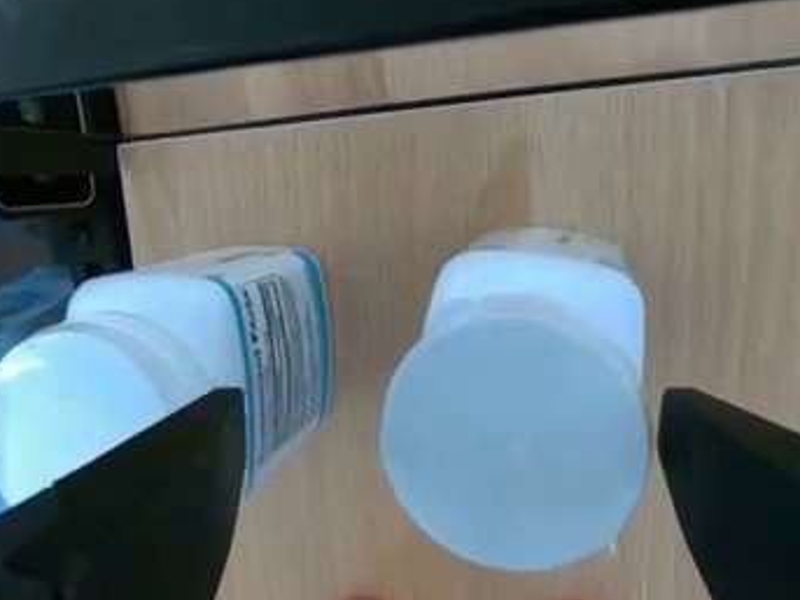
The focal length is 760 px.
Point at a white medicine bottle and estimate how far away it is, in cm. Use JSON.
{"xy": [509, 433], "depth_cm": 10.9}
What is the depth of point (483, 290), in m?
0.123
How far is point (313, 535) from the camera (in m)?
0.215
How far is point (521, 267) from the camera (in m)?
0.127
